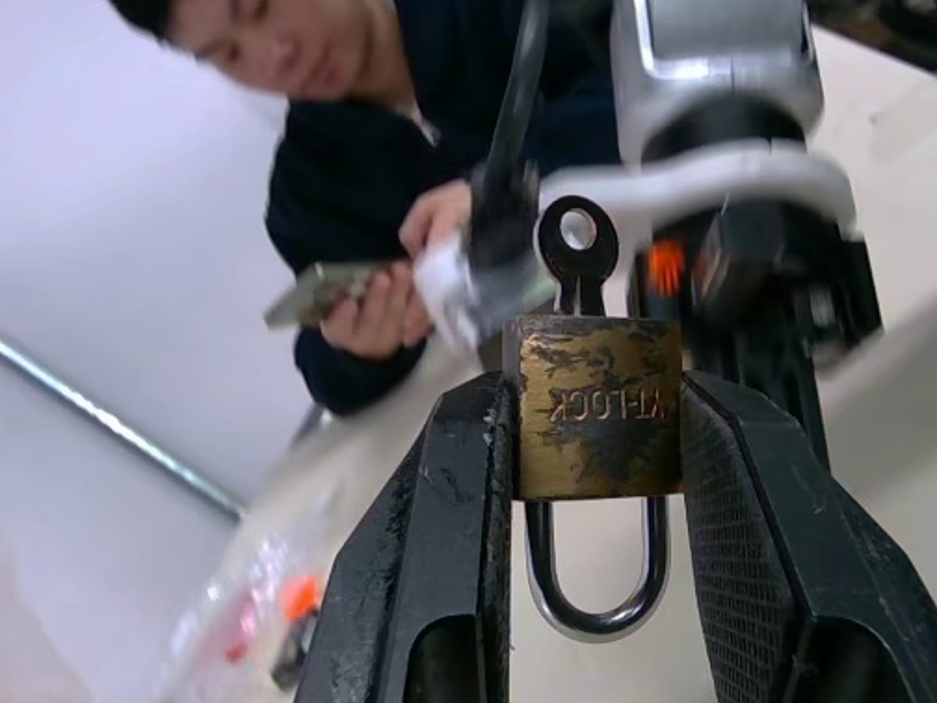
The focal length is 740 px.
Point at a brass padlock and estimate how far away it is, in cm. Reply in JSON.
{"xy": [597, 408], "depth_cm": 9.9}
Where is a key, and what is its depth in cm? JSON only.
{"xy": [579, 242], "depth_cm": 13.7}
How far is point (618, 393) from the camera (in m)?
0.100
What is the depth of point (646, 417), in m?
0.100
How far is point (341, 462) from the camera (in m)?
0.766
